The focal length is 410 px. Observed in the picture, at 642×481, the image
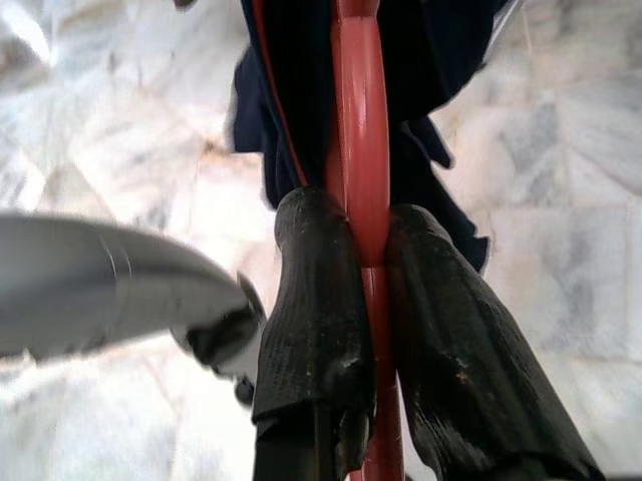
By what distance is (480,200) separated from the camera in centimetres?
81.2

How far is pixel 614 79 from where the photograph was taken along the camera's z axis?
85.6cm

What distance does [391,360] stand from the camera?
0.249 ft

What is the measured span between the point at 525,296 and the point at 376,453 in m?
0.73

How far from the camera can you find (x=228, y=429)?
734mm

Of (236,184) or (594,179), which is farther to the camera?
(236,184)

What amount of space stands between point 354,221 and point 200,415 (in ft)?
2.60

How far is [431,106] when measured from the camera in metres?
0.13

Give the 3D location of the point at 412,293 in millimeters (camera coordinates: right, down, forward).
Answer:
(15, 9, 67)

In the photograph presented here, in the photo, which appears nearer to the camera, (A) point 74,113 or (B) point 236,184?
(B) point 236,184

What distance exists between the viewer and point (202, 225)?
3.066 ft

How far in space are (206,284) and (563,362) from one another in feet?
2.01

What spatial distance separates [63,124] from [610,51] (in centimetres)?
147.2

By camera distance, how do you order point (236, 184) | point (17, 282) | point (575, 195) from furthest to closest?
point (236, 184) → point (575, 195) → point (17, 282)

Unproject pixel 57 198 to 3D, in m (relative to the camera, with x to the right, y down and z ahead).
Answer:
(-0.717, -0.101, 1.090)

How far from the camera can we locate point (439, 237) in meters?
0.08

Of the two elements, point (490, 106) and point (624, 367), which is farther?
point (490, 106)

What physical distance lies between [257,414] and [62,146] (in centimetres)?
138.5

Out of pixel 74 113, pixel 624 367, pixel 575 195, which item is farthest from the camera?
pixel 74 113

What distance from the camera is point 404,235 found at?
0.259ft

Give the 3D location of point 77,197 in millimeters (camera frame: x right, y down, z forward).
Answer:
(-651, -102, 1071)

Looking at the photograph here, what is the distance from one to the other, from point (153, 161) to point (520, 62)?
93.5 centimetres

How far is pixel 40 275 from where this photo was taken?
22.6 cm
